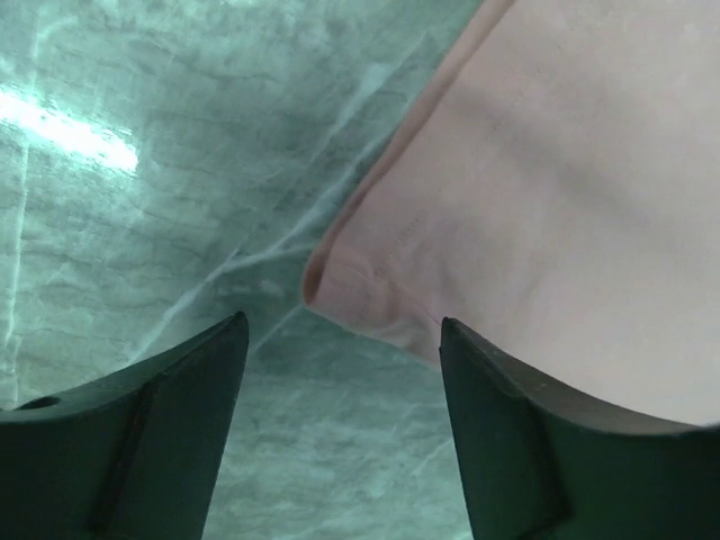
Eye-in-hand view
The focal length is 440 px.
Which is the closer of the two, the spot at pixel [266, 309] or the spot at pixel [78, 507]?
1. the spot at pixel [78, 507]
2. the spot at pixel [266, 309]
1
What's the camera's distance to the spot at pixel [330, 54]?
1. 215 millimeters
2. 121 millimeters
2
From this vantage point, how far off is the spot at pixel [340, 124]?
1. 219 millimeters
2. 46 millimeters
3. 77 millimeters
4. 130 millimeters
4
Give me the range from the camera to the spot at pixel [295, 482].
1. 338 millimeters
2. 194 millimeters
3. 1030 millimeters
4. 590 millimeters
2
